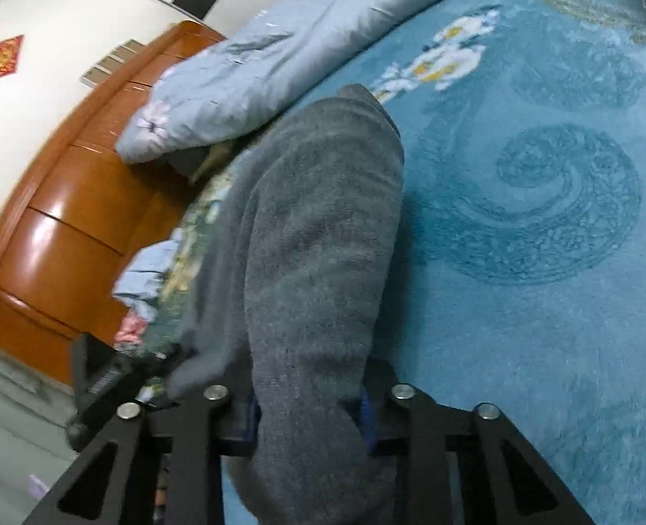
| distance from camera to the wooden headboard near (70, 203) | 23 in. |
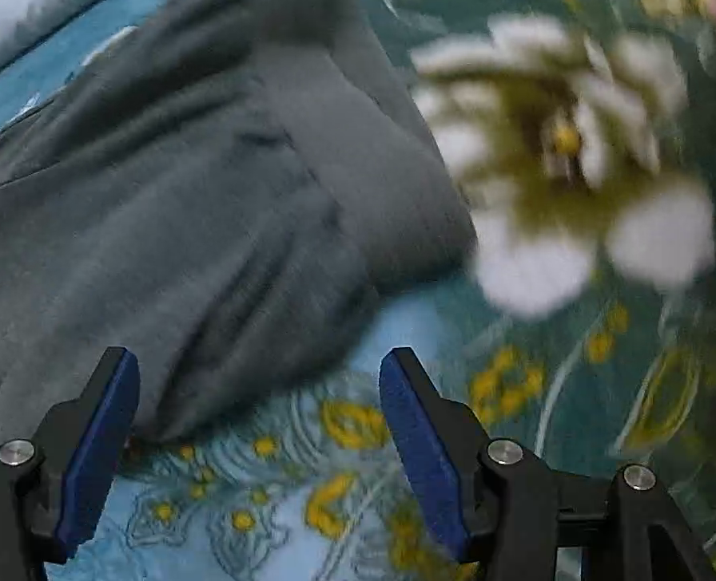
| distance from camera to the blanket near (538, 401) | 6 in. |
